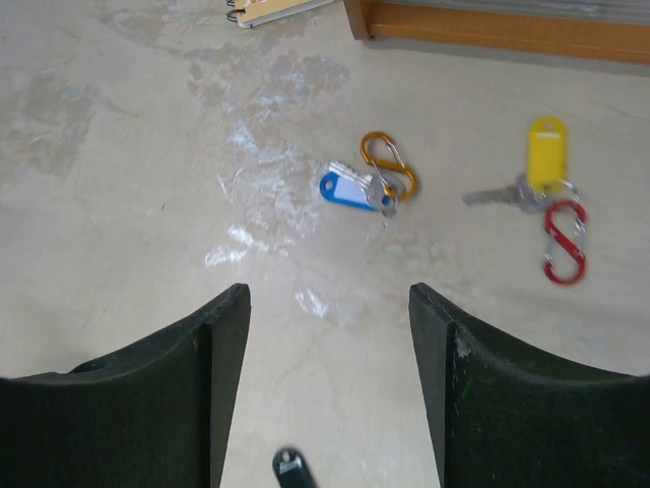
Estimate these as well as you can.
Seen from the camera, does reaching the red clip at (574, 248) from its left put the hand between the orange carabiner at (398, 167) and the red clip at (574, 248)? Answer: yes
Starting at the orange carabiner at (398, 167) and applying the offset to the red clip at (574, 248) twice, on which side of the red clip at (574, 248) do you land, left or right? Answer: right
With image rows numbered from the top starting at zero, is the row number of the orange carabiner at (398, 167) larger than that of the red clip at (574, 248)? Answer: no
